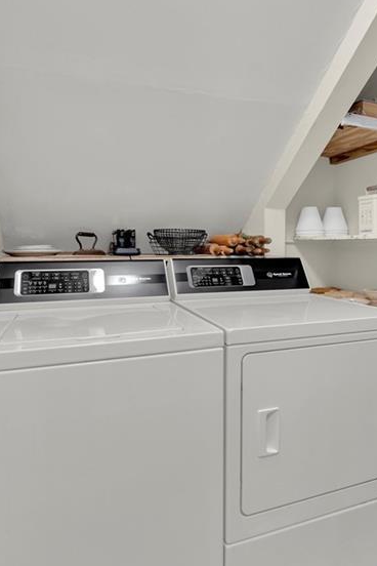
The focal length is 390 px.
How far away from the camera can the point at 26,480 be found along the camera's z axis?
1.10 meters

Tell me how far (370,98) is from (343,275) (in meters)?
1.20

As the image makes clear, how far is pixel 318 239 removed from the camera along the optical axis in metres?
2.56

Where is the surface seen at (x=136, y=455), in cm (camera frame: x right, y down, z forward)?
(-15, 51, 120)

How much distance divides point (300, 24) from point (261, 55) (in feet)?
0.65

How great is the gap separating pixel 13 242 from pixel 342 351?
1.77 meters

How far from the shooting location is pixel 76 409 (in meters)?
1.13

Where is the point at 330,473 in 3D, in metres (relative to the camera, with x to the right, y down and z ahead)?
(0.52, 0.69, 1.44)

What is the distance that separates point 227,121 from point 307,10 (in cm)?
58

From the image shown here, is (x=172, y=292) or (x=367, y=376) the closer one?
(x=367, y=376)

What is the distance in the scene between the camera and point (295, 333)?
4.44 feet

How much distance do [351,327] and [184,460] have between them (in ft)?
2.45

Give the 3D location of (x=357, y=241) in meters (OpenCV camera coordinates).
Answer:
(1.17, -0.29, 2.65)

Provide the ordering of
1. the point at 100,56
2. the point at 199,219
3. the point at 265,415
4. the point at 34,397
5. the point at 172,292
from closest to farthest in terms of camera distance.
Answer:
the point at 34,397, the point at 265,415, the point at 100,56, the point at 172,292, the point at 199,219

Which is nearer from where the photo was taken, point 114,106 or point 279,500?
point 279,500

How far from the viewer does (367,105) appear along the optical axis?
2.03 m

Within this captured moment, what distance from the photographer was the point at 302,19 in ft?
5.30

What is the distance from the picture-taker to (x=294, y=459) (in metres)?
1.37

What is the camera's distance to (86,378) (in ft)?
3.73

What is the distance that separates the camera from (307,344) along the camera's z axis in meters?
1.37

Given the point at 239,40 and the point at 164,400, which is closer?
the point at 164,400

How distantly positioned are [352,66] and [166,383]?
1608 millimetres

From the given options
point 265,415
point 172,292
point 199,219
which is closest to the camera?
point 265,415
